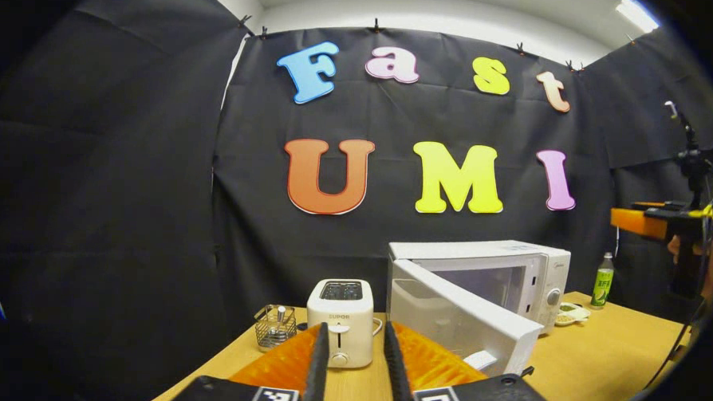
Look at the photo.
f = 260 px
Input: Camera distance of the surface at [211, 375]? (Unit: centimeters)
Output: ~27.8 centimeters
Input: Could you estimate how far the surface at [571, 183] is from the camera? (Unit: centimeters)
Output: ~79.4 centimeters
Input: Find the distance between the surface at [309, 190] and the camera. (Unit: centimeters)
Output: ~81.6 centimeters
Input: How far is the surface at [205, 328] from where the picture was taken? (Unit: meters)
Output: ~0.598 meters
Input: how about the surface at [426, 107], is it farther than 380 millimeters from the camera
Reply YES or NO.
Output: YES
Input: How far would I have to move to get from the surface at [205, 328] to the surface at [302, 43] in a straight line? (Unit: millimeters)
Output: ~1274 millimeters
